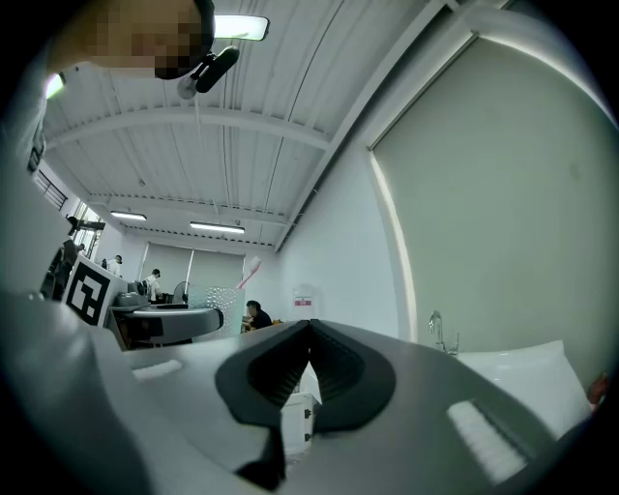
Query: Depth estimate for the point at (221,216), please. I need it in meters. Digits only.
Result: 2.605
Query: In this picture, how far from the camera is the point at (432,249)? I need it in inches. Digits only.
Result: 28.0
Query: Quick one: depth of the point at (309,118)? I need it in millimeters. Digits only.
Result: 1269
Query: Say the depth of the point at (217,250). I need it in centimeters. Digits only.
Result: 411.0
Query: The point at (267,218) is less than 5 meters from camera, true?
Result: yes
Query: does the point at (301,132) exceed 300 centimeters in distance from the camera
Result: no
